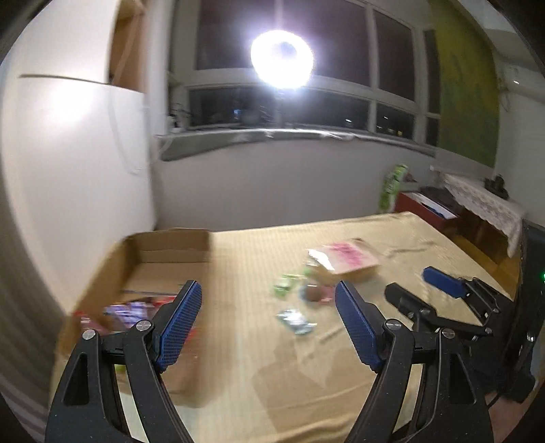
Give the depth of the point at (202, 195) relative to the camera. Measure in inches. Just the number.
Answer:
32.0
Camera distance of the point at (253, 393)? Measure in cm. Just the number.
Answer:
16.0
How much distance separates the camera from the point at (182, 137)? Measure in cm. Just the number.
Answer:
68.9
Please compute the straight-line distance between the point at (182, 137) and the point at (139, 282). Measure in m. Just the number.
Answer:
0.595
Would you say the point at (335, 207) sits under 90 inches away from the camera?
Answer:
yes
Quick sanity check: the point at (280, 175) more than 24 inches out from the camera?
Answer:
yes
